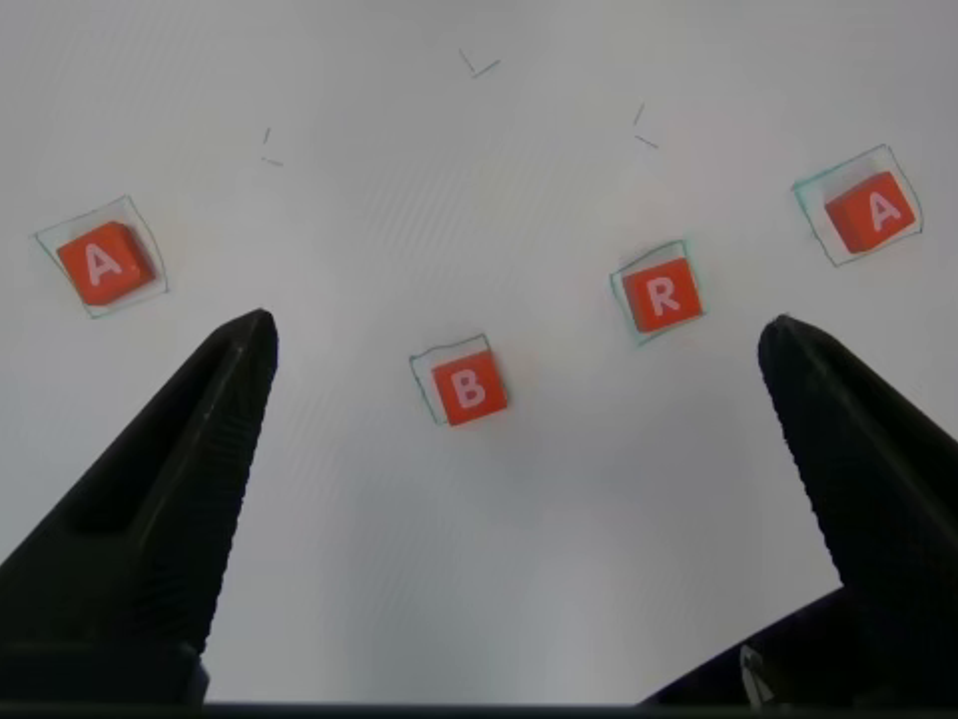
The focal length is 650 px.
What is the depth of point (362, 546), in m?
0.33
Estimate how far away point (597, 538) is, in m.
0.33
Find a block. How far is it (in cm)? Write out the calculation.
Location: (871, 212)
Endpoints: (855, 185), (885, 239)
Apparent size = sqrt((885 - 855)^2 + (239 - 185)^2) = 62 px
Actual size: about 3.1 cm
Depth = focal length * actual size / apparent size = 650 * 3.1 / 62 = 32.5 cm
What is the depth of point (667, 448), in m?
0.33
